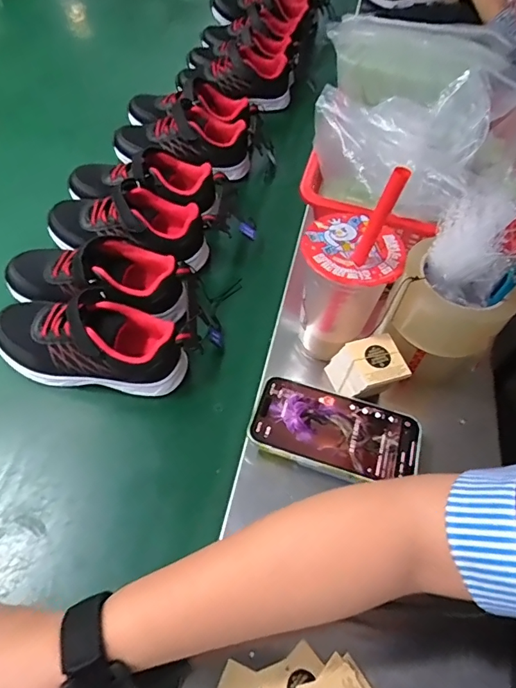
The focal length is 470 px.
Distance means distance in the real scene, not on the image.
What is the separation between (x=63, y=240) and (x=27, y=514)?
12.24 inches

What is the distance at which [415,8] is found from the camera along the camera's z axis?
30.44 inches

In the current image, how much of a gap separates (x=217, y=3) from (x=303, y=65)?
0.212 m

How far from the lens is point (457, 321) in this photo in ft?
1.344

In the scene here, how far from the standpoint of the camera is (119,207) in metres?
0.526

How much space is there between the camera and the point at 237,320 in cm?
55.2

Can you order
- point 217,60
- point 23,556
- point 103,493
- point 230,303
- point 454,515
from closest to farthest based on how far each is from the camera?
1. point 454,515
2. point 23,556
3. point 103,493
4. point 230,303
5. point 217,60

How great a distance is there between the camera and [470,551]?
0.772 feet

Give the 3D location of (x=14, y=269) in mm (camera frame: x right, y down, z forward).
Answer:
(-262, -80, 502)

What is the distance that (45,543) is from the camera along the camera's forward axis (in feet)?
1.296

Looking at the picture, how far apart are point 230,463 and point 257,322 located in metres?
0.173

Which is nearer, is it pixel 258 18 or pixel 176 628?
pixel 176 628

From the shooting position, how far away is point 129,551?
15.89 inches

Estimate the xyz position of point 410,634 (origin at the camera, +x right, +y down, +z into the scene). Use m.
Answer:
(0.129, 0.245, 0.393)

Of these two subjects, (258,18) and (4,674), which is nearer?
(4,674)

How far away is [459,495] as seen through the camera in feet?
0.824

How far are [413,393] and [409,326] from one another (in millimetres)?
75

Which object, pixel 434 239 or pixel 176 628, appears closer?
pixel 176 628

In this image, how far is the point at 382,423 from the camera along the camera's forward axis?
423 mm

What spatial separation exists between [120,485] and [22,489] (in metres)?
0.085

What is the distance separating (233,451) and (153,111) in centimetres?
54.0

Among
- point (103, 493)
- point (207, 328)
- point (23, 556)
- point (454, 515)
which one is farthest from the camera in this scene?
point (207, 328)

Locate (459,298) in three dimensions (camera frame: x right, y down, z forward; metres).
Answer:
(0.180, -0.040, 0.417)
